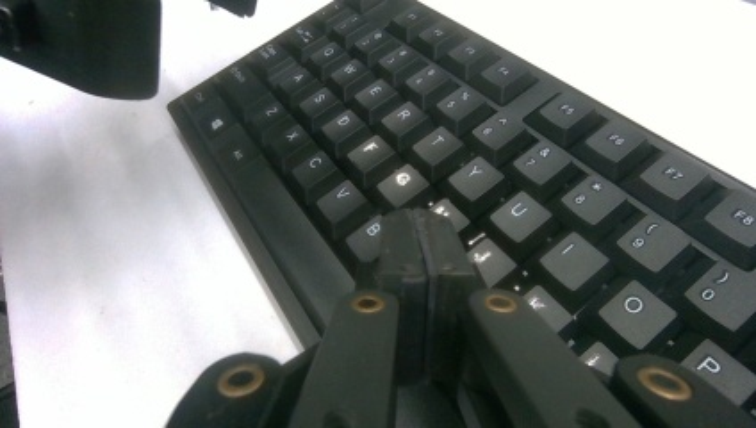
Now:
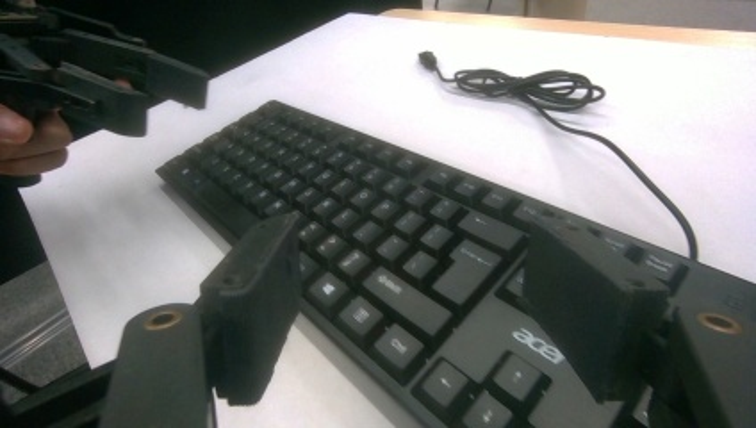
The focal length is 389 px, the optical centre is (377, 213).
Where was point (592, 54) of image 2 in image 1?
out of view
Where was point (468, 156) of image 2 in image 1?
out of view
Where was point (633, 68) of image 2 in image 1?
out of view
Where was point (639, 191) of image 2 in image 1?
out of view
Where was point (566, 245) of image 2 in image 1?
on the gripper
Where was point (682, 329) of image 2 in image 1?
on the gripper
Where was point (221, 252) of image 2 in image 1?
[285, 328]
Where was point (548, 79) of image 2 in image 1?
out of view
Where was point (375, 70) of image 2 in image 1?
out of view
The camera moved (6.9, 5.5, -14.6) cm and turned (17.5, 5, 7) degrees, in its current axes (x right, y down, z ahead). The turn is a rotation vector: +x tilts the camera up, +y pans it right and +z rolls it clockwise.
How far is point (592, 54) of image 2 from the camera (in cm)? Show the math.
Same point in image 1: out of view, so can't triangulate
Depth ≈ 36.5 cm
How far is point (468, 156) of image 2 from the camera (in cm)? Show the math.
Same point in image 1: out of view, so can't triangulate
Depth ≈ 28.6 cm
